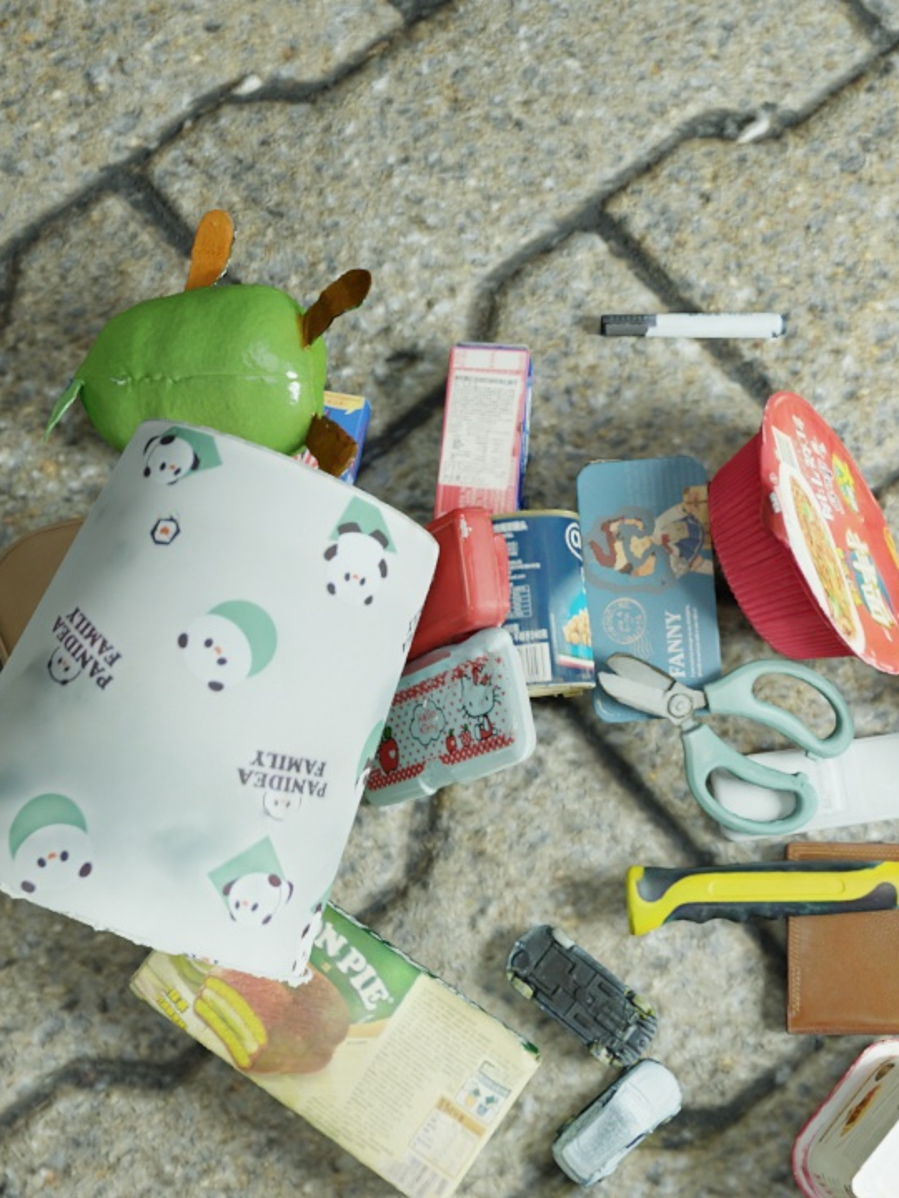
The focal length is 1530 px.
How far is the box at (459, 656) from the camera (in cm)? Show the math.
Opposite edges: (476, 507), (406, 802)
True size across the view: about 18.9 cm
Size in the image = sqrt((476 - 406)^2 + (802 - 507)^2) = 303 px
Distance = focal length * true size / size in the image = 1530 * 18.9 / 303 = 95.4 cm
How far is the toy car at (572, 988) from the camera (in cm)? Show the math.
Opposite edges: (517, 940), (646, 1050)
True size across the view: about 10.8 cm
Size in the image = sqrt((646 - 517)^2 + (1050 - 940)^2) = 170 px
Distance = focal length * true size / size in the image = 1530 * 10.8 / 170 = 97.2 cm
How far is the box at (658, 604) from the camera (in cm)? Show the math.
Opposite edges: (626, 460), (647, 718)
True size across the view: about 16.9 cm
Size in the image = sqrt((647 - 626)^2 + (718 - 460)^2) = 259 px
Distance = focal length * true size / size in the image = 1530 * 16.9 / 259 = 99.8 cm
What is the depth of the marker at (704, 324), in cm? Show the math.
Opposite edges: (600, 325), (785, 325)
True size across the view: about 13.0 cm
Size in the image = 785 - 600 = 185 px
Distance = focal length * true size / size in the image = 1530 * 13.0 / 185 = 107.5 cm
